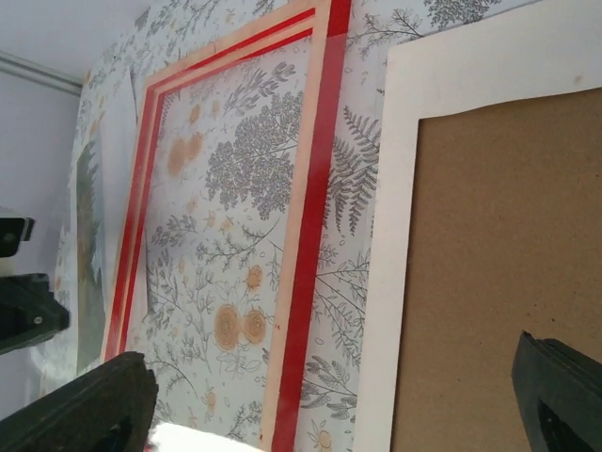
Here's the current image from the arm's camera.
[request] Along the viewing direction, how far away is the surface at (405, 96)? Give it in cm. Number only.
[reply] 24.5
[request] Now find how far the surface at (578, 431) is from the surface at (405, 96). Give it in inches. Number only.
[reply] 8.3
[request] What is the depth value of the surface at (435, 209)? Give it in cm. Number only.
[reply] 21.9
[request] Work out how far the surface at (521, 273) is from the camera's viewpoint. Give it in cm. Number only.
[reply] 18.1
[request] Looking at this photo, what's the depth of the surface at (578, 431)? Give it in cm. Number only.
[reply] 7.3
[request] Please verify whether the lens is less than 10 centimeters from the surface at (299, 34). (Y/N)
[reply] N
